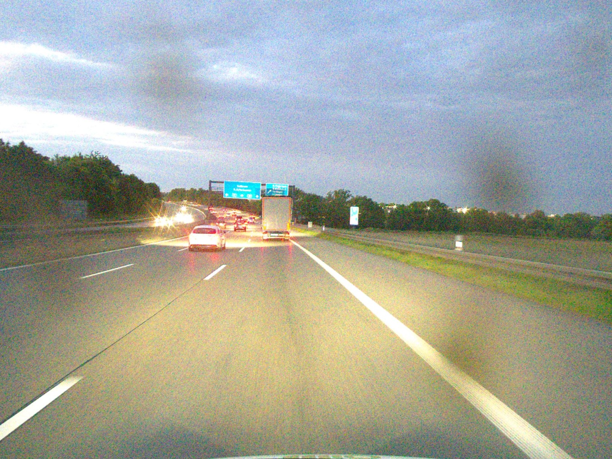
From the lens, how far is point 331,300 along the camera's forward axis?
42.8ft

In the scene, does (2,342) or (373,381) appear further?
(2,342)

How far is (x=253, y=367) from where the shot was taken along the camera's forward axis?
679cm

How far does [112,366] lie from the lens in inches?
262

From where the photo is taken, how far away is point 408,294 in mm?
14256

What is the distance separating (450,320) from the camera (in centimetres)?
1047

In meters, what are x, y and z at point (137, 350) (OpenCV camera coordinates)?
(-2.08, 1.42, 7.61)

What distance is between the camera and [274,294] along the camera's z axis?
548 inches

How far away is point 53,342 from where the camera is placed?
797cm

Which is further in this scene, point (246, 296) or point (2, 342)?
point (246, 296)

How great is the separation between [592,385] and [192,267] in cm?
1782

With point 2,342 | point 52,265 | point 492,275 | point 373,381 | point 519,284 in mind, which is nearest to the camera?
point 373,381

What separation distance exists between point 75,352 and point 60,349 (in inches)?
12.9

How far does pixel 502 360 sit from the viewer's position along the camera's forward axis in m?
7.24

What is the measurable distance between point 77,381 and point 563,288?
11676 mm

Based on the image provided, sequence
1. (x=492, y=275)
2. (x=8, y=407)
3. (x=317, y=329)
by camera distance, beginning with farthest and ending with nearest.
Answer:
(x=492, y=275) > (x=317, y=329) > (x=8, y=407)

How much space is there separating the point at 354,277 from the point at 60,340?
11.4 metres

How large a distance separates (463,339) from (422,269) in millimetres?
13803

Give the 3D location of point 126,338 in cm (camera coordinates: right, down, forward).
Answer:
(-242, 140, 834)

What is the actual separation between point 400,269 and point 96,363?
653 inches

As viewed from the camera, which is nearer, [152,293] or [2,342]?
[2,342]

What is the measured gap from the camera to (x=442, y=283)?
1713 centimetres

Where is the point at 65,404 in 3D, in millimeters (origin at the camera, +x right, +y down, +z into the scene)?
(-2039, 1415, 5222)
